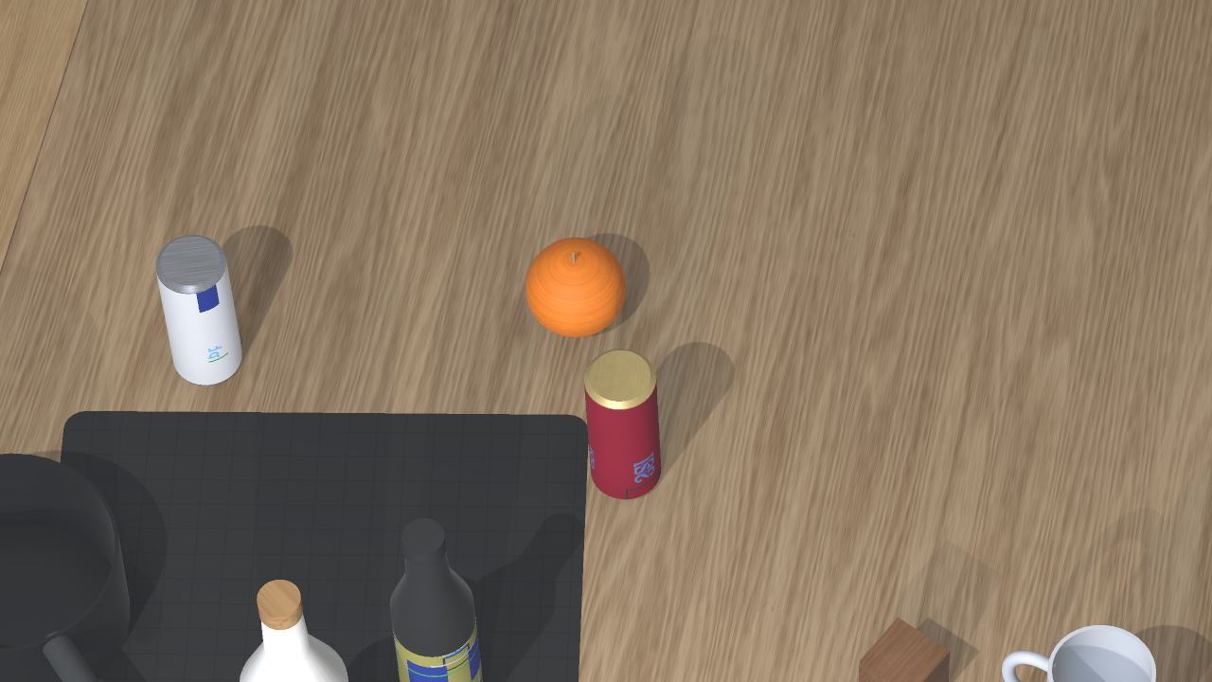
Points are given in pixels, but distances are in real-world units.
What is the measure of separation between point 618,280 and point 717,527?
20.9 cm

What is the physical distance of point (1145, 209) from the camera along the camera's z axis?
409.7 cm

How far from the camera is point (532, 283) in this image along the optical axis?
4.014 meters

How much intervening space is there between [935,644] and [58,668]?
2.081ft

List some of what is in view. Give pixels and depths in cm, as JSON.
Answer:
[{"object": "can", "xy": [199, 310], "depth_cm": 394.9}]

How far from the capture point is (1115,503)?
155.51 inches

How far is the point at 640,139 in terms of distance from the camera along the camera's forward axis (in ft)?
13.621

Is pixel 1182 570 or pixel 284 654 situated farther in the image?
pixel 1182 570

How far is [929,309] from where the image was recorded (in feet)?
13.297

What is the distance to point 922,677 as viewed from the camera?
3819 mm

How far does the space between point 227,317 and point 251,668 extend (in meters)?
0.409

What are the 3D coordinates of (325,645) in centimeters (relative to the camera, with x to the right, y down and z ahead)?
(-19.5, 21.2, 366.9)

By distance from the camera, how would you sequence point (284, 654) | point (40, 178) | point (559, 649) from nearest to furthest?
1. point (284, 654)
2. point (559, 649)
3. point (40, 178)

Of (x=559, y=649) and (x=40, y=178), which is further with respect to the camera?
(x=40, y=178)

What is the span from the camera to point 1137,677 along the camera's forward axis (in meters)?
3.810

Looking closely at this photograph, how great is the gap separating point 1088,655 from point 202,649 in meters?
0.655

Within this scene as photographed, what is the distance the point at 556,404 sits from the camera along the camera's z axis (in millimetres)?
4017

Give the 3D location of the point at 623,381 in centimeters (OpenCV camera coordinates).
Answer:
(1.3, 2.9, 386.7)
